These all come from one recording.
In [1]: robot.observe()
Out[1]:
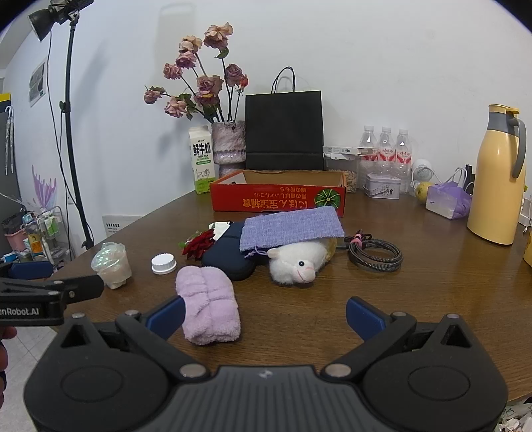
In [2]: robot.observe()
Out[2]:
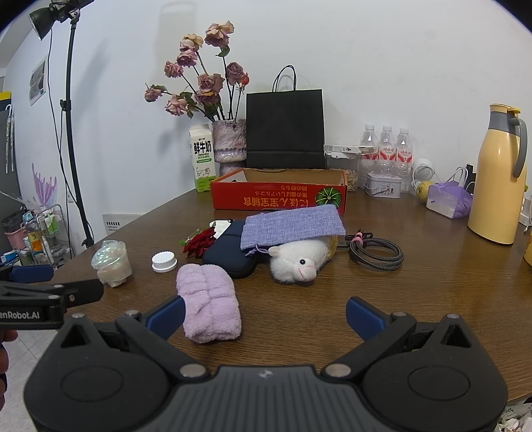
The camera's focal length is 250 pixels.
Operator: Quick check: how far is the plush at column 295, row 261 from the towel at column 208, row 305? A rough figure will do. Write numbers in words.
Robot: Five inches
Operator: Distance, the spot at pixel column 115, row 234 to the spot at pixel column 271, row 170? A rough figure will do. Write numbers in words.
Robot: Twenty inches
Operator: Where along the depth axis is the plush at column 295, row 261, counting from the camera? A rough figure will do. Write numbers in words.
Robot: Twelve inches
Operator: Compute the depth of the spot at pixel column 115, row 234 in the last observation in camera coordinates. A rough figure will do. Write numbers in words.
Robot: Twenty inches
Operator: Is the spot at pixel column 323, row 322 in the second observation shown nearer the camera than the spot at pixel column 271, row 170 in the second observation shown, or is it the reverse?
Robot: The spot at pixel column 323, row 322 in the second observation shown
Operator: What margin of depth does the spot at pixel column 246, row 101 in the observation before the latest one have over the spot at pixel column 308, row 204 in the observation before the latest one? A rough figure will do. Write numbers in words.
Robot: Seven inches
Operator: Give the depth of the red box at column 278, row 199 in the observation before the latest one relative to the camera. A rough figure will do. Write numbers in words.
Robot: Twenty-two inches
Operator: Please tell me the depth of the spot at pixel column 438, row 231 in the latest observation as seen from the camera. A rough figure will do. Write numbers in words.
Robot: Eighteen inches
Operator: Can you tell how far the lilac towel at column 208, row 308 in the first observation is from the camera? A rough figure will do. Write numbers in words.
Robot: Nine inches
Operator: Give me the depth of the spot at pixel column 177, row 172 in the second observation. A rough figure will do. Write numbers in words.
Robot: Thirty-nine inches
